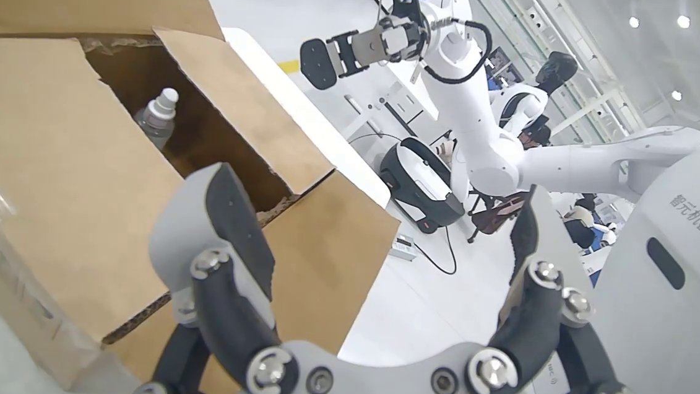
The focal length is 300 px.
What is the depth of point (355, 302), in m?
0.277
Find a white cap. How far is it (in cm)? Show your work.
Location: (158, 113)
Edge pixels: (155, 116), (178, 93)
Apparent size = sqrt((178 - 155)^2 + (116 - 93)^2) = 33 px
Real size: about 3.5 cm
Distance from the camera = focal length * real size / apparent size = 300 * 3.5 / 33 = 31.8 cm
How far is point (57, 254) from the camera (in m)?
0.159
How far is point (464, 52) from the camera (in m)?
0.422
